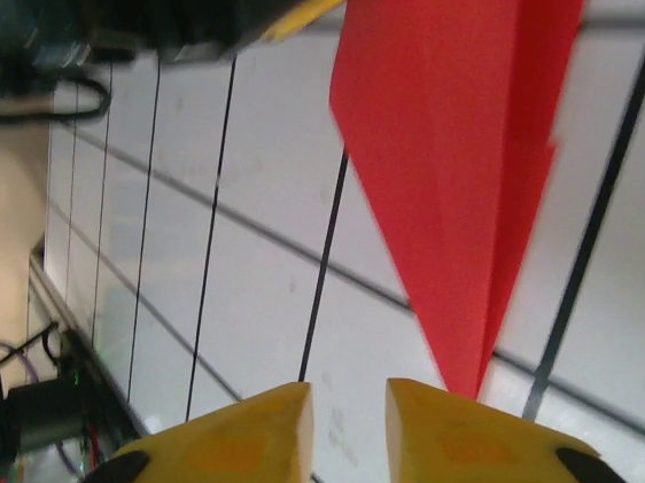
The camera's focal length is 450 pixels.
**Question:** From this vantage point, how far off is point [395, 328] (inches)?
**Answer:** 6.8 inches

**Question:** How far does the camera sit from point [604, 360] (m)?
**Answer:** 0.120 metres

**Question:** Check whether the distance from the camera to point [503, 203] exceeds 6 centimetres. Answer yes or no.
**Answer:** yes

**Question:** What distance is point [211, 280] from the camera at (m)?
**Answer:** 0.277 metres

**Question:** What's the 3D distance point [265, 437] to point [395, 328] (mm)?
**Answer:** 111 millimetres

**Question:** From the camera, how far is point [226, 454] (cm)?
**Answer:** 7.2 centimetres

